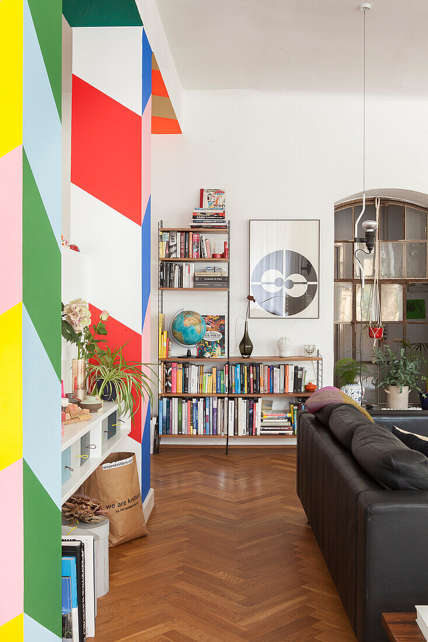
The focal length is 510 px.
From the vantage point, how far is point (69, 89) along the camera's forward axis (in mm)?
4805

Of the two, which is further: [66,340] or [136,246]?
[136,246]

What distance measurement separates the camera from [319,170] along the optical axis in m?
5.17

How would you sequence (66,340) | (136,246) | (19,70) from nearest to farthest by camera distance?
(19,70)
(66,340)
(136,246)

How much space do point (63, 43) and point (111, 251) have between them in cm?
186

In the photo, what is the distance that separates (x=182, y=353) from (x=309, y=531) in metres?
2.42

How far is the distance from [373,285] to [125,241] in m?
3.35

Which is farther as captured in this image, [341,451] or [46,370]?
[341,451]

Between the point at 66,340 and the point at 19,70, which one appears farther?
the point at 66,340

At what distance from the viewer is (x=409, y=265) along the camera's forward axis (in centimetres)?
561

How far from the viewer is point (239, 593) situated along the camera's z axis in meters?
2.37

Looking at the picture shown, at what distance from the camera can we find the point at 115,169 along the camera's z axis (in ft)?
10.3

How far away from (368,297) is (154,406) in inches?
103

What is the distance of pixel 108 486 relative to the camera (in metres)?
2.71

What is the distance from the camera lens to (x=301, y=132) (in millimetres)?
5148

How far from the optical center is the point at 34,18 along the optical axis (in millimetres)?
1236

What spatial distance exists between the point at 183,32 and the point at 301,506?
143 inches

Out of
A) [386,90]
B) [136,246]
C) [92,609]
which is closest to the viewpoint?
[92,609]

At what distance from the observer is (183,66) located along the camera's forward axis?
179 inches

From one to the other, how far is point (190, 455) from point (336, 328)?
2113 millimetres

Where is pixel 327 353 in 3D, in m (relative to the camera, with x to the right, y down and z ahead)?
(1.16, 0.33, 5.19)

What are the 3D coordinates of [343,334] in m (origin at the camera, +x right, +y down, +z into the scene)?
(1.41, 0.14, 5.57)

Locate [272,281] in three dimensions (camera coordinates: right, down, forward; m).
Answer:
(0.60, -0.40, 5.15)
